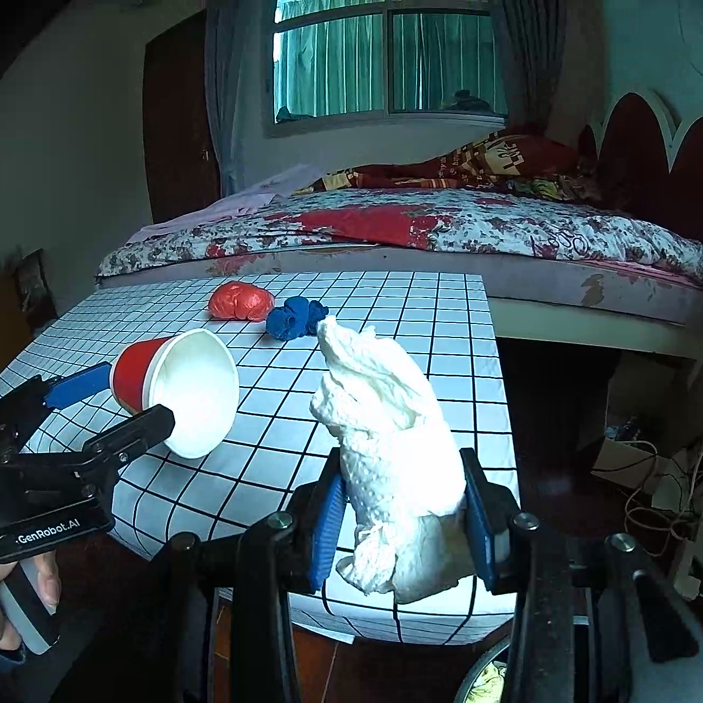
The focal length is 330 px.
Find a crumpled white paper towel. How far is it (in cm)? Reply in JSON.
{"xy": [391, 422], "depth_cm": 9.5}
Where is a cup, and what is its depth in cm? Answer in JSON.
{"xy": [180, 389], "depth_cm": 15.9}
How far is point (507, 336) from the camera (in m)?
0.71
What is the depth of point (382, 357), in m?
0.09
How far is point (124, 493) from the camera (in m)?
0.21
